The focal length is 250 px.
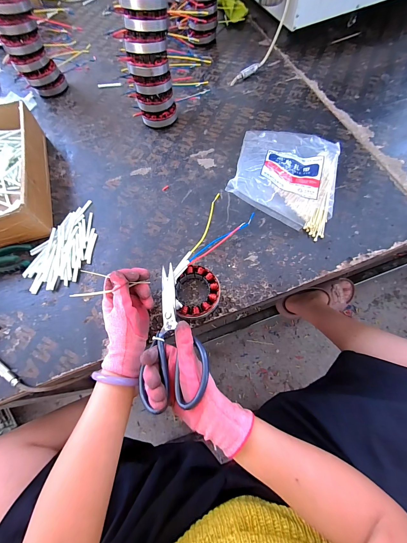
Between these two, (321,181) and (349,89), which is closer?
(321,181)

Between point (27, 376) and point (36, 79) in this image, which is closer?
point (27, 376)

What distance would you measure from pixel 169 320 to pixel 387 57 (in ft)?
3.007

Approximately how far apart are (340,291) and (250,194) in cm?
51.4

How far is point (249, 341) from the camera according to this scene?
36.72 inches

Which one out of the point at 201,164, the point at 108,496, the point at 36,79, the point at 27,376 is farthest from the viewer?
the point at 36,79

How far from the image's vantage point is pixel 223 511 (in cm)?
35.2

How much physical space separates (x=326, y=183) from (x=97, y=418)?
547 mm

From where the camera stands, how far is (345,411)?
0.427m

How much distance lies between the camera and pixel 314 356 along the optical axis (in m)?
0.908

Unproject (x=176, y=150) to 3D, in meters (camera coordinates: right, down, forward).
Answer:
(-0.062, -0.284, 0.555)

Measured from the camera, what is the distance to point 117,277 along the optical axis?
1.153 ft

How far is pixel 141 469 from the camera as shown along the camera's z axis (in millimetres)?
425

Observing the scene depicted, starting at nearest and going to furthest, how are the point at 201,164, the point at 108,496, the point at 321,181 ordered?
the point at 108,496, the point at 321,181, the point at 201,164

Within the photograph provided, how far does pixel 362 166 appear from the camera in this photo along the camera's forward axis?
1.674 feet

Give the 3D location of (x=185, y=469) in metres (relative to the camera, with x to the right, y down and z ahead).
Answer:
(-0.029, 0.311, 0.414)

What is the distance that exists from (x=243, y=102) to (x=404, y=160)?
0.386 m

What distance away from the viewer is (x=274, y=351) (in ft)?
3.014

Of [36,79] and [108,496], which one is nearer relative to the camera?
[108,496]

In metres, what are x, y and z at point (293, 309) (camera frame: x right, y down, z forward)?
(0.270, 0.107, 0.750)

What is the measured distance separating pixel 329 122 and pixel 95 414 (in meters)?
0.725

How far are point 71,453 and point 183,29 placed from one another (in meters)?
0.997

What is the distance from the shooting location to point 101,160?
555 mm
